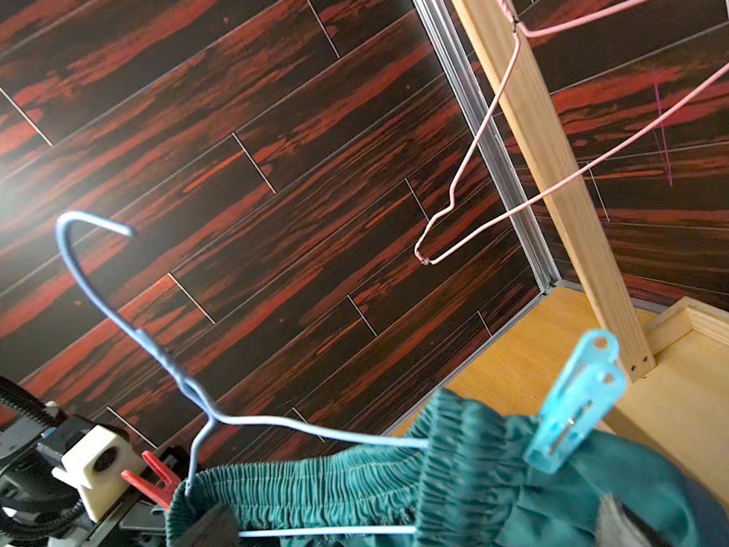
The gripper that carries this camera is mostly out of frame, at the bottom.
how far sideways is the blue pin located at (572,406) from the tool tip
Report lengths in centimeters. Roughly is fine. Tell me briefly. -> Approximately 6 cm to the right.
Distance from the jaw tips to the blue pin located at (572,406) along the approach axis? Report lengths in centimeters. Roughly is fine. Tell me briefly. -> 4 cm more.
